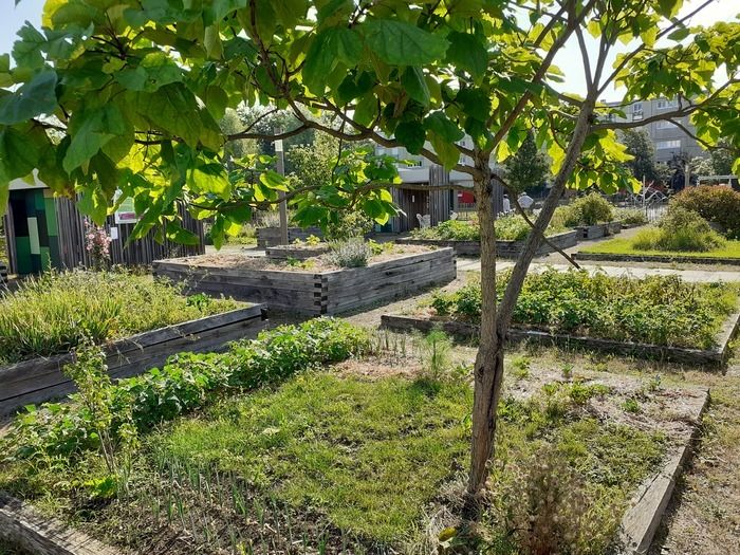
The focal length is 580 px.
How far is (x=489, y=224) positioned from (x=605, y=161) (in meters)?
1.17

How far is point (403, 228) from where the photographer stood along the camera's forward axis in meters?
25.9

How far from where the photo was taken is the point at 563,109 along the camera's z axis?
3.82 m

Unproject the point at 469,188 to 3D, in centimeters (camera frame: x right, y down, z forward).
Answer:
(49, -43, 285)

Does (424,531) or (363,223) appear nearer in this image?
(424,531)

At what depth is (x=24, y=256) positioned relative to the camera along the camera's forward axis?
589 inches

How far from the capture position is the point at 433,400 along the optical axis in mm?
4742

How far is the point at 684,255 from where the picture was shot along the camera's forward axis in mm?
14109

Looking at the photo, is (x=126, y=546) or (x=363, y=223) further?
(x=363, y=223)

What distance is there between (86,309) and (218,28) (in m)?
5.86

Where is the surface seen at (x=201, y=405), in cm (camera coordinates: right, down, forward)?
(-143, 108, 493)

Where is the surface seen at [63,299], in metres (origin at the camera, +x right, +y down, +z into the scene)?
(-3.32, 0.24, 6.31)

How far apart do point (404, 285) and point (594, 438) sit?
23.2 ft

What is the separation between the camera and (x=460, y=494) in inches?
128

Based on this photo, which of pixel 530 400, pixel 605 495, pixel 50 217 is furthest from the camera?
pixel 50 217

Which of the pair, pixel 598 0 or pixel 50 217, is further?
pixel 50 217

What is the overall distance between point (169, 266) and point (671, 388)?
30.3 feet

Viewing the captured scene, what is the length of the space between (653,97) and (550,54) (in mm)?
1546

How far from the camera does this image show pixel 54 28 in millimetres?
1175

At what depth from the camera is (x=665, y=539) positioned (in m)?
3.16

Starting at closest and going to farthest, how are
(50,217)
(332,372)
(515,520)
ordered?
(515,520) → (332,372) → (50,217)

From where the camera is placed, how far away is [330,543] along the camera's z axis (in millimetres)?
2939

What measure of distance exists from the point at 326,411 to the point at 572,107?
284 centimetres
